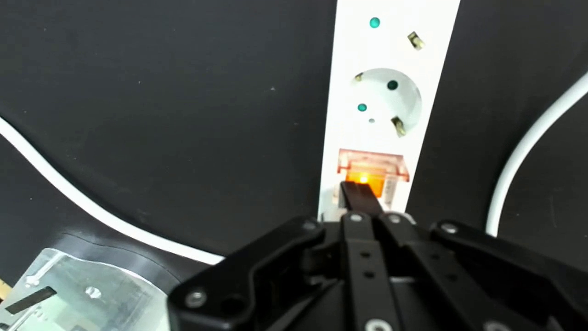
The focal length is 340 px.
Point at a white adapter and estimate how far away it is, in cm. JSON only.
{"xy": [392, 33], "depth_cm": 15.0}
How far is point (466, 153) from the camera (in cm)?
20.6
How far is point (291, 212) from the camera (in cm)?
25.3
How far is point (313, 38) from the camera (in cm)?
18.7
